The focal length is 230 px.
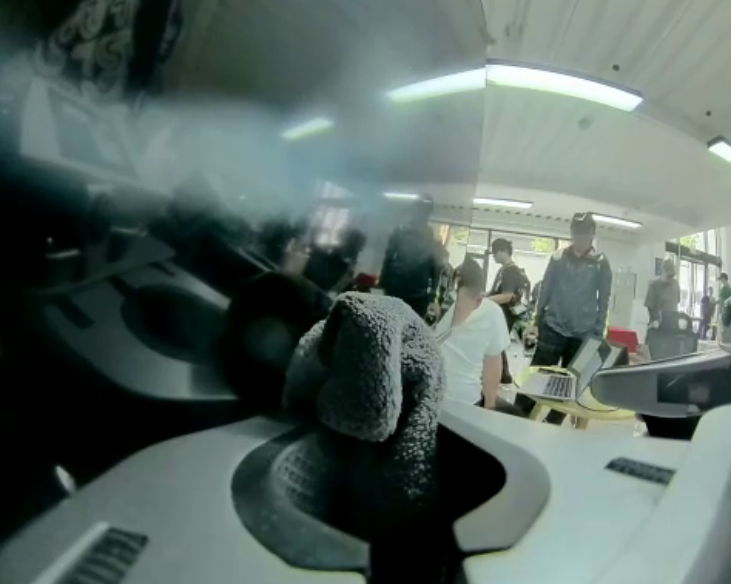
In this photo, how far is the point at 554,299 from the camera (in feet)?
4.652

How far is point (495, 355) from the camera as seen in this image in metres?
1.020

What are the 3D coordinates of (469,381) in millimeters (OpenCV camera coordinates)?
(484, 427, 997)

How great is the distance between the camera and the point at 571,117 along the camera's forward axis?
158.0 cm

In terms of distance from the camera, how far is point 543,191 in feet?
10.052

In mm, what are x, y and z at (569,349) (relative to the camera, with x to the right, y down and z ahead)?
(1494, 438, 1332)

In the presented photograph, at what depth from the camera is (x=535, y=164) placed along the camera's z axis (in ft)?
8.661

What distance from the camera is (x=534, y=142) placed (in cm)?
222.3

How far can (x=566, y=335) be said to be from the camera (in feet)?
4.414

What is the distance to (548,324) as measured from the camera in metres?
1.437
